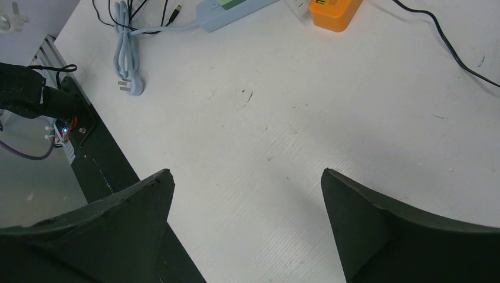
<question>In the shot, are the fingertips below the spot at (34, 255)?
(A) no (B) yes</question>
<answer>(A)</answer>
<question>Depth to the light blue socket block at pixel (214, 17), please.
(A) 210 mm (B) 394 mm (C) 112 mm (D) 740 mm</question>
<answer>(B)</answer>
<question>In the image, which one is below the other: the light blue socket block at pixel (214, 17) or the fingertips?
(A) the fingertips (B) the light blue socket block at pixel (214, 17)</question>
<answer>(A)</answer>
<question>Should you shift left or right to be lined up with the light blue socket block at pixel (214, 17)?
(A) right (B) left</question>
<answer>(B)</answer>
